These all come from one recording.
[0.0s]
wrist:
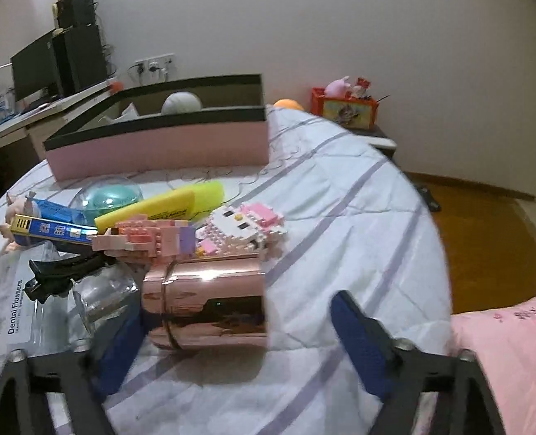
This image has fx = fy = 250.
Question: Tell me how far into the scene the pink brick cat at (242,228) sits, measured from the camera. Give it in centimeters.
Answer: 14.5 centimetres

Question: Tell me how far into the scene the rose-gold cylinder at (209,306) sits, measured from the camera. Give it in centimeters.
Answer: 9.5 centimetres

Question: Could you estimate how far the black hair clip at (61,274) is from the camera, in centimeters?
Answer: 9.8 centimetres

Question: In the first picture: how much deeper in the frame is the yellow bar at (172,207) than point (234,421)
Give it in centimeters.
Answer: 8.8 centimetres

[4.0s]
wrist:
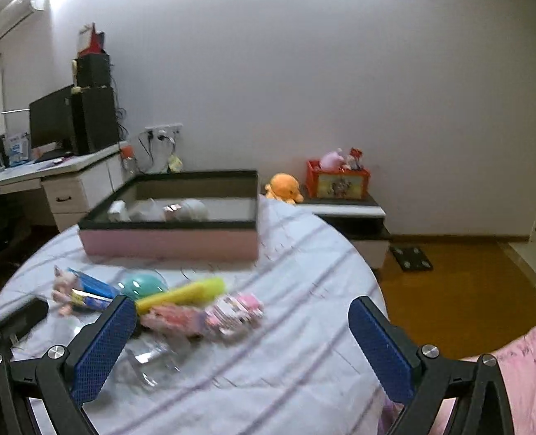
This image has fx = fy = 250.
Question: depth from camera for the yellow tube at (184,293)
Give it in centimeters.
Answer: 24.5 centimetres

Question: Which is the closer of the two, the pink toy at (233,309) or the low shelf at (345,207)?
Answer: the pink toy

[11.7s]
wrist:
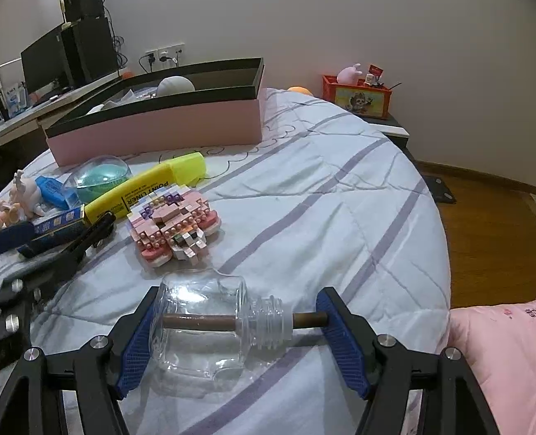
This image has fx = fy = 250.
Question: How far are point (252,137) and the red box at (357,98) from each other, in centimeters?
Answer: 107.2 centimetres

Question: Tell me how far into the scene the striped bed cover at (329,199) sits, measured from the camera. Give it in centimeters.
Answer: 17.2 centimetres

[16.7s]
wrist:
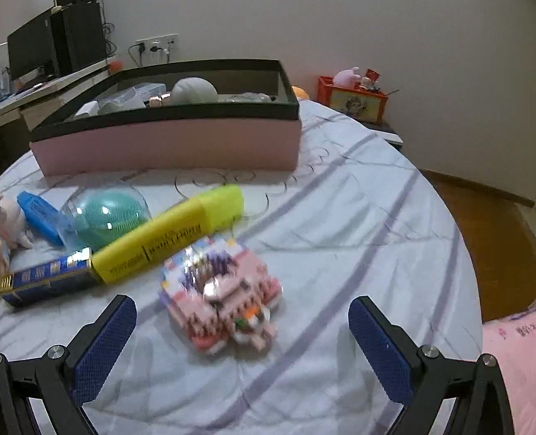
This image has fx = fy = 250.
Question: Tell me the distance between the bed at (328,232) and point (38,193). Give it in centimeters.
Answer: 27.4 centimetres

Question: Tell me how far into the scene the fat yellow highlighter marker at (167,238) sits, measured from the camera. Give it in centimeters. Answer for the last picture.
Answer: 13.8 centimetres

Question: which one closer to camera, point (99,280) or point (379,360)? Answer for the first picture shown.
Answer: point (379,360)

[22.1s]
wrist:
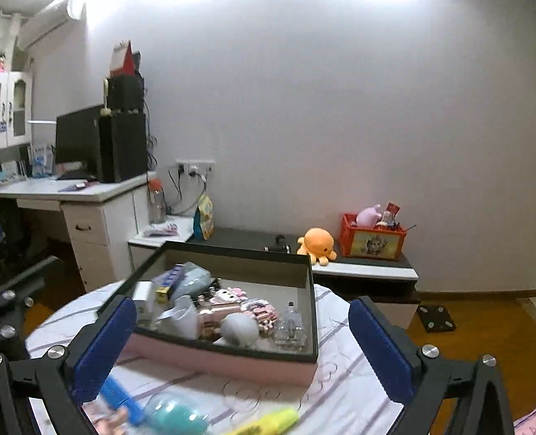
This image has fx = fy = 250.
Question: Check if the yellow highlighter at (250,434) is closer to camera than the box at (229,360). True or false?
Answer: true

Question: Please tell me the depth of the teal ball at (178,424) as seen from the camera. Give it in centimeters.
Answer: 16.9 centimetres

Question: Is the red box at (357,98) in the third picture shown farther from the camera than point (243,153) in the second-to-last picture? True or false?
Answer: true

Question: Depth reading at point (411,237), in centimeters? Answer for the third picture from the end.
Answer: 14.3 centimetres

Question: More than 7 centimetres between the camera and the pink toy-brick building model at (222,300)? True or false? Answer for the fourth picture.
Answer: true

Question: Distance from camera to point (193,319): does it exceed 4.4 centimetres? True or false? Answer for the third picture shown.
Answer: true

